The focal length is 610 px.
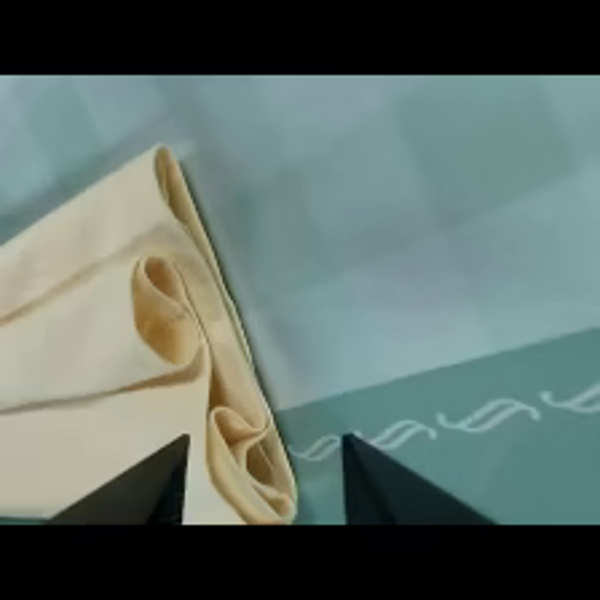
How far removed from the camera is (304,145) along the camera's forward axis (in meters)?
0.214

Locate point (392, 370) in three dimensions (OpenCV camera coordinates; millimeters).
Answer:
(48, 14, 225)

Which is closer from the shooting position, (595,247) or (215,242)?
(595,247)

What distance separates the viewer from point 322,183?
0.705 feet

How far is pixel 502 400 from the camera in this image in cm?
20.4

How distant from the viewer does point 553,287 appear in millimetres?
183

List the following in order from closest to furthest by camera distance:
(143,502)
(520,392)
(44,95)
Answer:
(143,502) < (520,392) < (44,95)

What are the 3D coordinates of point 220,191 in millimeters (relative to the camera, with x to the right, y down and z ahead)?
(-16, -56, 241)

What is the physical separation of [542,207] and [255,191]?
0.332ft

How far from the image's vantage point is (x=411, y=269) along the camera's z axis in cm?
20.7

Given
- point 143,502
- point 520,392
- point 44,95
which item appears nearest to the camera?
point 143,502

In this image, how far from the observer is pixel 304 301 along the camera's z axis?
0.238 metres

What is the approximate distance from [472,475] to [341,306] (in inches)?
3.02

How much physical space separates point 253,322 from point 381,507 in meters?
0.117

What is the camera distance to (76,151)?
28.0 centimetres

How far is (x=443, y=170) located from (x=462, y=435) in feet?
0.301

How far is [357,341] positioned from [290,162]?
0.070 meters

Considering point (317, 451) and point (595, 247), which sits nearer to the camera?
point (595, 247)

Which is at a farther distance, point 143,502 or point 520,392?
point 520,392

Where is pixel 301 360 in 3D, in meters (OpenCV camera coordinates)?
(0.017, 0.011, 0.250)

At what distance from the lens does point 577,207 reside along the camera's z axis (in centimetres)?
17.1

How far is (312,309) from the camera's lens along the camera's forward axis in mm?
237

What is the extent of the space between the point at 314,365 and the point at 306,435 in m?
0.033
